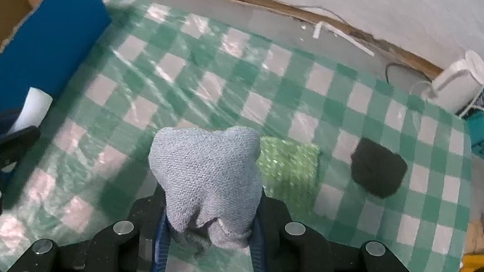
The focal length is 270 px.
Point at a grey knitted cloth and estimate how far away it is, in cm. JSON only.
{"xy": [207, 176], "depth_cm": 8.8}
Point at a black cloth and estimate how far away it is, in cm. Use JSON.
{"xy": [379, 167], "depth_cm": 23.7}
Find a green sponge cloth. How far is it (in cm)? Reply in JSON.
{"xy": [288, 172], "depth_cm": 27.4}
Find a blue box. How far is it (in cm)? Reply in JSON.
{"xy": [62, 27], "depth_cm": 27.2}
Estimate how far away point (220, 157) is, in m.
0.090
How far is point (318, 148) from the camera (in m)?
0.280
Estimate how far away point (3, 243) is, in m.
0.216
